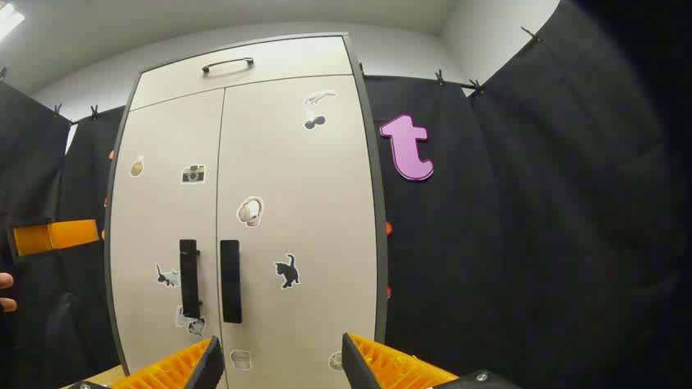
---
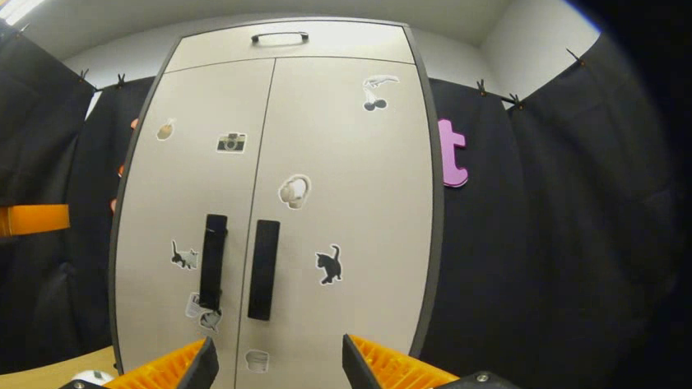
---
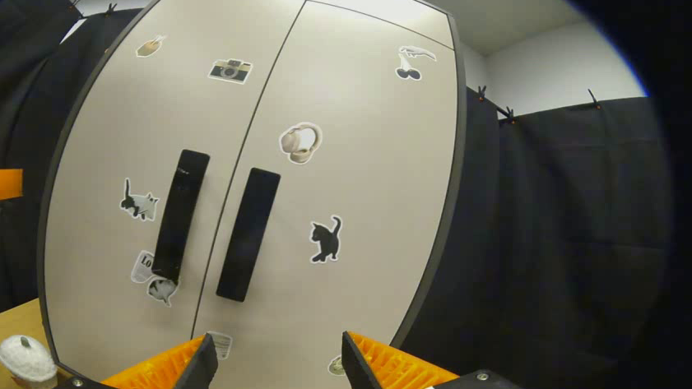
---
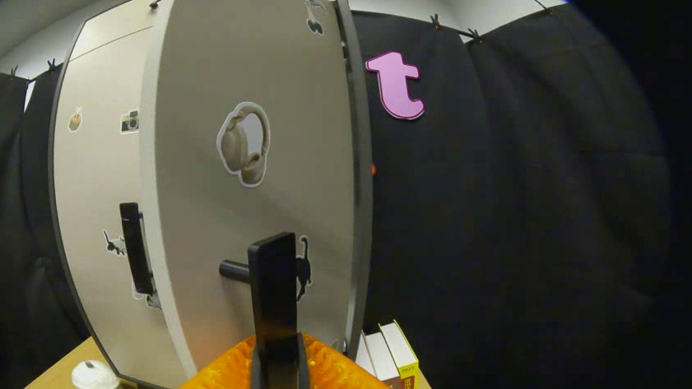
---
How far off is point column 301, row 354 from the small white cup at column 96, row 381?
62.7 cm
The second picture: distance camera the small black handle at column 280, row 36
42.8 cm
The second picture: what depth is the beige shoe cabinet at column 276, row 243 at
29.8 cm
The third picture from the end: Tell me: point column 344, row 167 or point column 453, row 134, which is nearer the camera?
Point column 344, row 167
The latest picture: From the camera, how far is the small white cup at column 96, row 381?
22.2 cm
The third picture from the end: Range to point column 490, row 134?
91.8 cm
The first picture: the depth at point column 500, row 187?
89.7 cm
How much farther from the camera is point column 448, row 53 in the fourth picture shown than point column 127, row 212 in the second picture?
48.4 cm
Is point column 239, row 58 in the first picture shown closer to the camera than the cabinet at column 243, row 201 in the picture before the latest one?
No
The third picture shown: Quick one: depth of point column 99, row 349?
17.8 cm
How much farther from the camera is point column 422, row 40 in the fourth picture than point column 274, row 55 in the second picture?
38.8 cm
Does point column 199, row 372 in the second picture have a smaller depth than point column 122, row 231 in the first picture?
Yes
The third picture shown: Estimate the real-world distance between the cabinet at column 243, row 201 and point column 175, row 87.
18.5 cm
